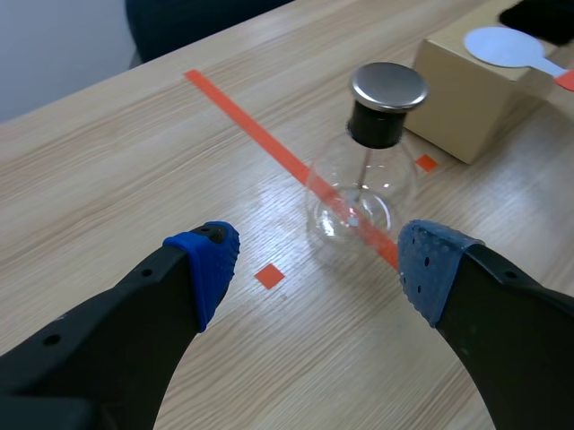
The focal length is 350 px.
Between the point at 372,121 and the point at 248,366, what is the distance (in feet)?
0.67

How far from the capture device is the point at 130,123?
1.424 ft

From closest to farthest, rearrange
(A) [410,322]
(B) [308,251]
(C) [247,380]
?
(C) [247,380] → (A) [410,322] → (B) [308,251]

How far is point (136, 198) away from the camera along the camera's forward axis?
37.0 cm

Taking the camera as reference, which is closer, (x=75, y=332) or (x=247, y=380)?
(x=75, y=332)

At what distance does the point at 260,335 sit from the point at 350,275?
0.09 m

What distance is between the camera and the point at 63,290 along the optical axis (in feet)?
1.03

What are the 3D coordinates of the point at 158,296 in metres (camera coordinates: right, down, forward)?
(-0.033, 0.019, 0.089)

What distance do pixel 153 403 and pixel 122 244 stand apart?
0.917 ft

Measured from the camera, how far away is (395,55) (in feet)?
1.64

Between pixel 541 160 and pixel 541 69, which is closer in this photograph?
pixel 541 69

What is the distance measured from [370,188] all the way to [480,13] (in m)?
0.25

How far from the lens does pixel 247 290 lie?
311 mm

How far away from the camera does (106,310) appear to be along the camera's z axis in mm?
74

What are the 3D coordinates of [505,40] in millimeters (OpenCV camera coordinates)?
(203, -172, 328)

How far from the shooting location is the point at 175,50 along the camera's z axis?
21.22 inches

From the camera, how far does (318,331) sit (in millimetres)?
290

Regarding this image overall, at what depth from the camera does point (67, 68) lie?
76.4 cm

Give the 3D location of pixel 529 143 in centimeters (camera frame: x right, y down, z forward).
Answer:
(27.4, -9.0, 39.9)

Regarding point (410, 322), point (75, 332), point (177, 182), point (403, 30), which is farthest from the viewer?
point (403, 30)

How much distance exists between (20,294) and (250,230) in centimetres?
21.5

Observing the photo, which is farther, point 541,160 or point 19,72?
point 19,72

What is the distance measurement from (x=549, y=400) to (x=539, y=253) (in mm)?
303
